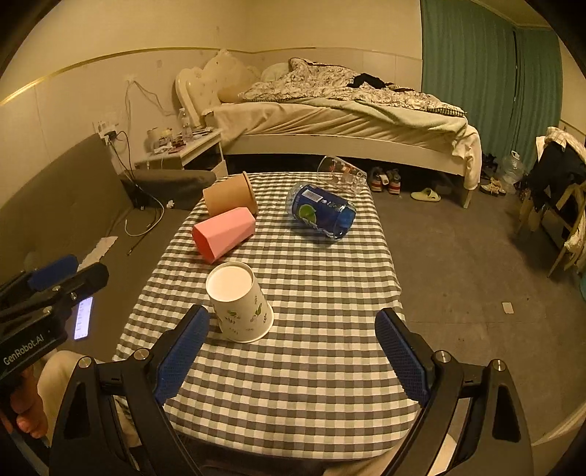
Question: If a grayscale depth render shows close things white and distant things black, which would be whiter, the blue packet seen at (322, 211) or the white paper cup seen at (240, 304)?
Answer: The white paper cup.

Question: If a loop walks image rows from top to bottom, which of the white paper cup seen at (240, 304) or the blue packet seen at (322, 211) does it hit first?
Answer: The blue packet.

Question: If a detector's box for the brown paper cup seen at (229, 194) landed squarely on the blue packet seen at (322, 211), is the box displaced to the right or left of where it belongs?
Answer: Right.

